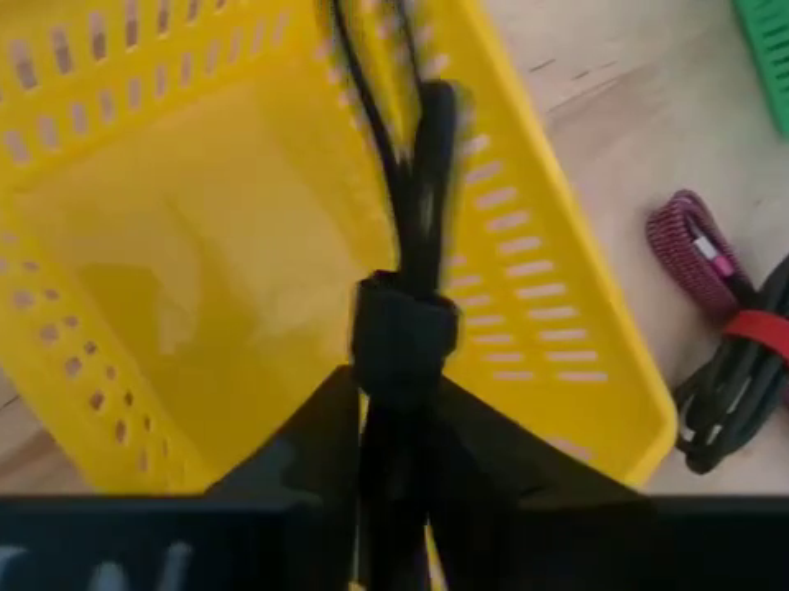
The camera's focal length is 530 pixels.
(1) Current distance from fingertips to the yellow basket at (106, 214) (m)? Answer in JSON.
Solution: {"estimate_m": 0.081}
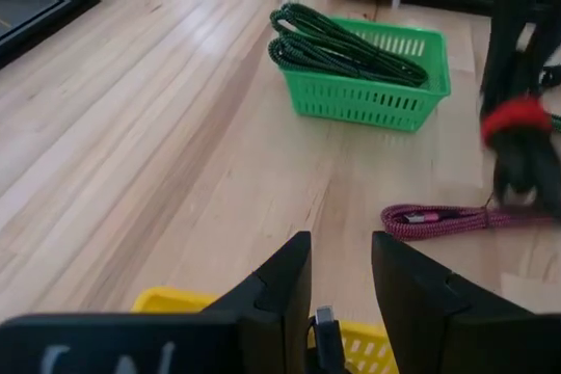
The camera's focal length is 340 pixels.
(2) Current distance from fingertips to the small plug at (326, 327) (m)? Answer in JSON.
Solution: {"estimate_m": 0.064}
